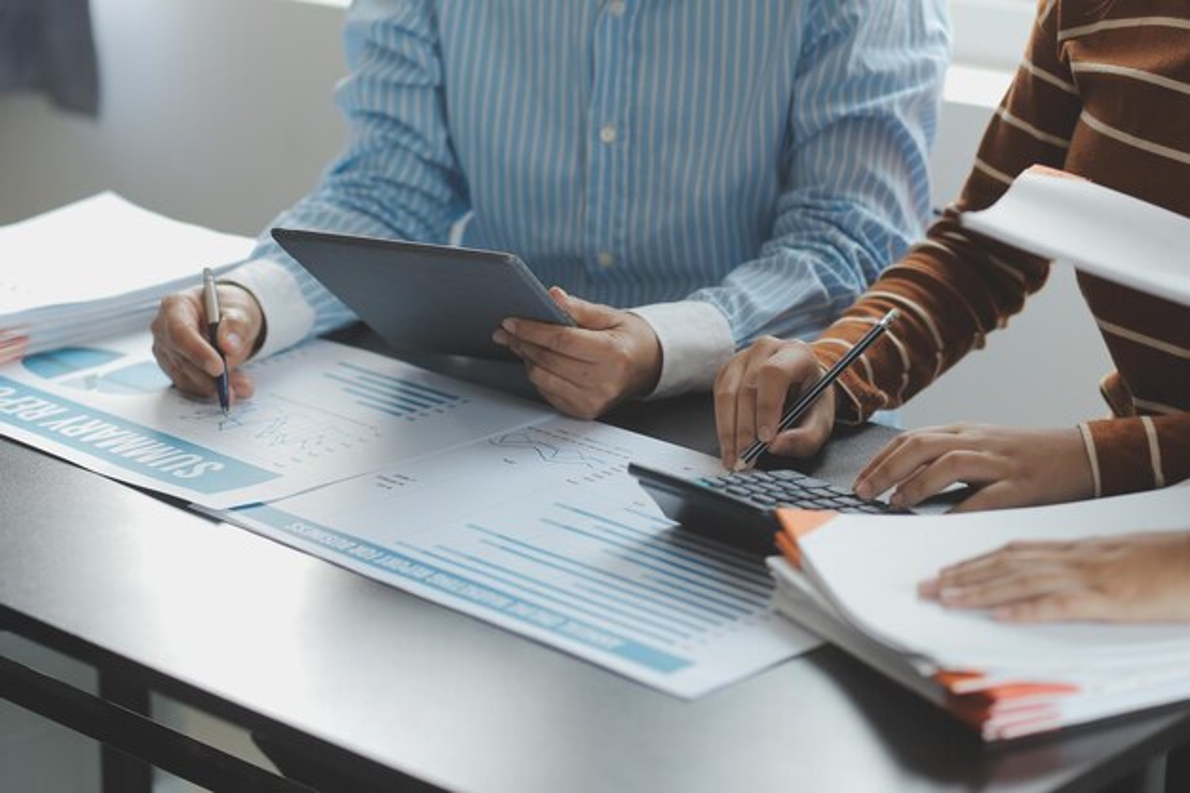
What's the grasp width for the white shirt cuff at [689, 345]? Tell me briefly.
Probably around 0.06 m.
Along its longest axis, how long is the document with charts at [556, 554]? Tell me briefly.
0.32 m end to end.
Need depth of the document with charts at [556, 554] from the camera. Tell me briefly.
Approximately 1.43 m.
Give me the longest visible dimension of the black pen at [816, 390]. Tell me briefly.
Roughly 0.13 m at its longest.
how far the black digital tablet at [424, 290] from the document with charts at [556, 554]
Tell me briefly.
About 0.27 m apart.
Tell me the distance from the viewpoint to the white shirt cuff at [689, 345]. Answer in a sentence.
The white shirt cuff at [689, 345] sits about 1.72 m away.
